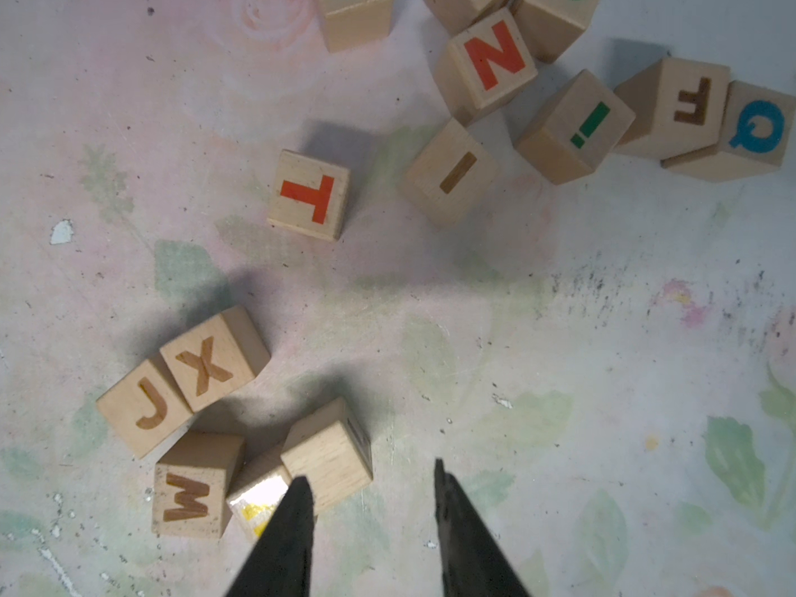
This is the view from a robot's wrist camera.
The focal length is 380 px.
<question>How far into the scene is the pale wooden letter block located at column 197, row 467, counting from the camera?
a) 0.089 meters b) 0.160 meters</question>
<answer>b</answer>
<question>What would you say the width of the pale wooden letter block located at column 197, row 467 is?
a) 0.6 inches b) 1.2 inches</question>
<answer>b</answer>
